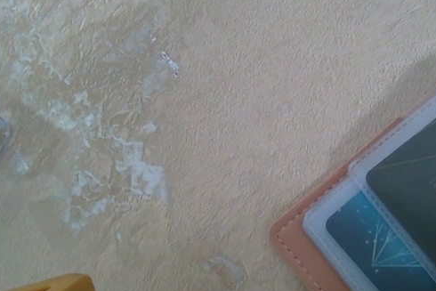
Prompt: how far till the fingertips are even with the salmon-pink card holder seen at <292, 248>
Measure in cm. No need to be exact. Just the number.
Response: 2

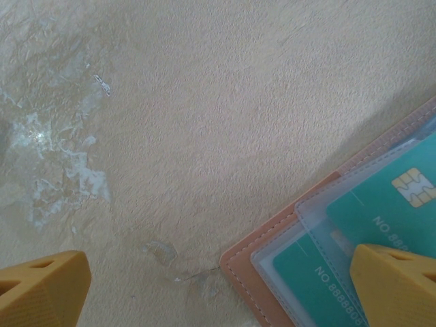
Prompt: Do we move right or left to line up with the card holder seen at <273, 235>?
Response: right

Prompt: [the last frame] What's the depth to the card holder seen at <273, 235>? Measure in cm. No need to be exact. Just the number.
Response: 10

